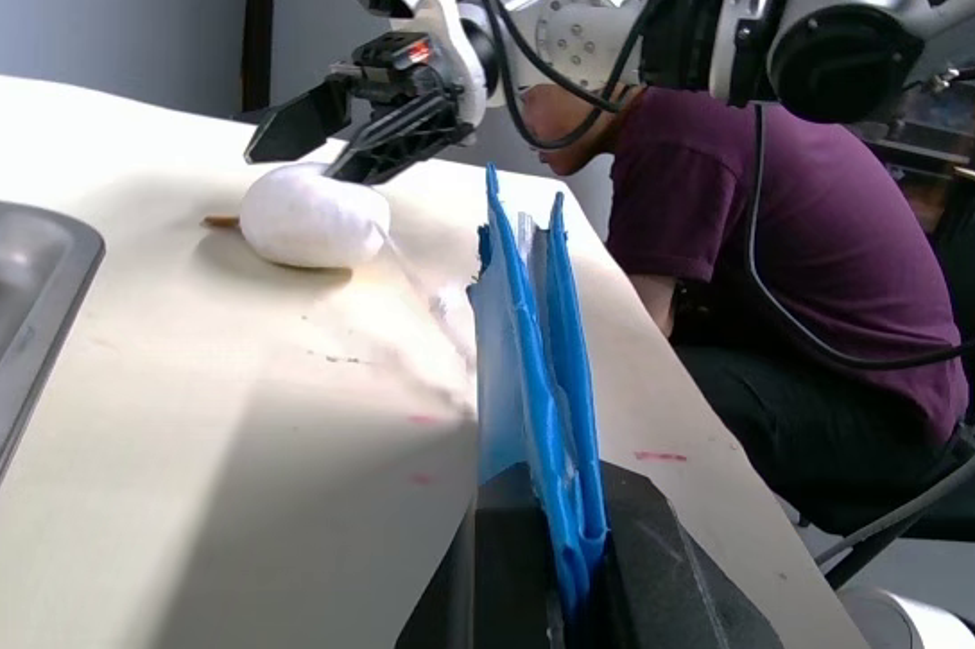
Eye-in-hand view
- the white puff grip opening (inches): 3
- depth to the purple shirt (inches): 34
- lens-to-white puff distance (inches): 12
- the white puff at (309, 219) ↔ the purple shirt at (846, 259) distance (inches): 30
